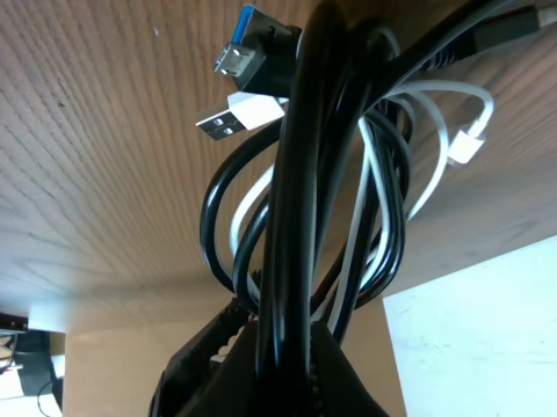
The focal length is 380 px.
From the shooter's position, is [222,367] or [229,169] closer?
[222,367]

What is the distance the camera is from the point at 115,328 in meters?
0.93

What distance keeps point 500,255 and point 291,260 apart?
64.8cm

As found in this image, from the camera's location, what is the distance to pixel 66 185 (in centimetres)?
18.8

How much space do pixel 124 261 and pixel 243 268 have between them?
0.24 meters

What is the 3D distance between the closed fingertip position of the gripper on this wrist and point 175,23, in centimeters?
9.1

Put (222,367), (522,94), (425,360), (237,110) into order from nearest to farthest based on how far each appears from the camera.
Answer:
(222,367)
(237,110)
(522,94)
(425,360)

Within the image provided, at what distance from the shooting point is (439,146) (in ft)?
0.65

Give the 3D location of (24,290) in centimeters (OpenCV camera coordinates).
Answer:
(-27.2, 8.8, 40.8)

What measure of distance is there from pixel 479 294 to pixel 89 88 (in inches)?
28.24

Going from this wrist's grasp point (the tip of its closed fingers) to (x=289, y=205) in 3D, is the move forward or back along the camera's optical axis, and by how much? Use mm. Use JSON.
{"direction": "back", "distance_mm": 22}

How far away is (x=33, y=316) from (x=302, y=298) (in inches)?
26.74

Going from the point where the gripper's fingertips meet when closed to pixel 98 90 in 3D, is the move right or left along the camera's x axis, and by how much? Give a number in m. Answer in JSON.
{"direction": "left", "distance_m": 0.062}

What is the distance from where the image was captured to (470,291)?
0.69m

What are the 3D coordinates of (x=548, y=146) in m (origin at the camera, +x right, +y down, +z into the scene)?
(0.158, -0.036, 0.214)

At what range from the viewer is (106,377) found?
91.6 centimetres

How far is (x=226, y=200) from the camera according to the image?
0.23m

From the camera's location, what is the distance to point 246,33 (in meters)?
0.10

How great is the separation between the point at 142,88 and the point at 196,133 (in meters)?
0.03

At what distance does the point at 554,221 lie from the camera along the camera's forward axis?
41.5 cm

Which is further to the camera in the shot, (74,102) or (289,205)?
(74,102)

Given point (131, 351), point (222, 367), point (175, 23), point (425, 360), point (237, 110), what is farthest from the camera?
point (131, 351)

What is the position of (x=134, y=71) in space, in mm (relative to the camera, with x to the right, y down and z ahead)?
(-46, -43, 120)

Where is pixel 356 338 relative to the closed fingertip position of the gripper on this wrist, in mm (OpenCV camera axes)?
(211, 319, 917)

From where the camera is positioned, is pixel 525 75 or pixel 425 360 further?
pixel 425 360

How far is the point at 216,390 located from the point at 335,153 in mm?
57

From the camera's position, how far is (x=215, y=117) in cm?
13.7
